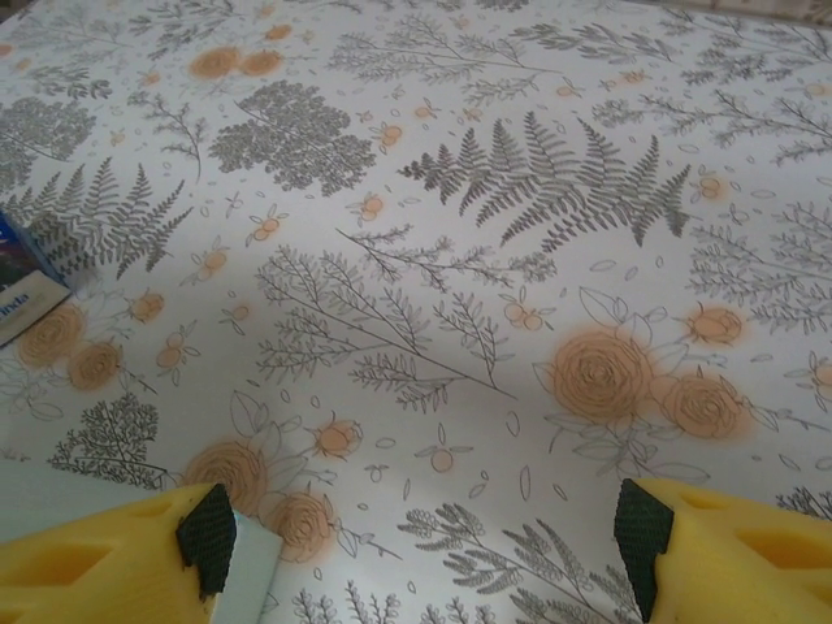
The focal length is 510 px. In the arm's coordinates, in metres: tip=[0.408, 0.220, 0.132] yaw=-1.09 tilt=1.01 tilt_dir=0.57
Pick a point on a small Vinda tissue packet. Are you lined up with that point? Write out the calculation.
Small Vinda tissue packet: at (33, 286)
Spot straight below the gripper: (471, 567)
Error right in the image ≈ -0.227 m
Error up in the image ≈ 0.142 m
Image right, in the arm's axes = (cos(yaw), sin(yaw)) = (cos(-1.09), sin(-1.09)) = (0.462, -0.887)
Image up, in the arm's axes = (-sin(yaw), cos(yaw)) = (0.887, 0.462)
Move = error right × image right + error up × image up = -0.227 × (0.462, -0.887) + 0.142 × (0.887, 0.462) = (0.021, 0.267) m
Goal = tip + move = (0.408, 0.220) + (0.021, 0.267) = (0.429, 0.487) m
Distance to move = √(0.021² + 0.267²) = 0.268 m
Lined up (within 0.02 m)? 0.268 ≥ 0.02, so no
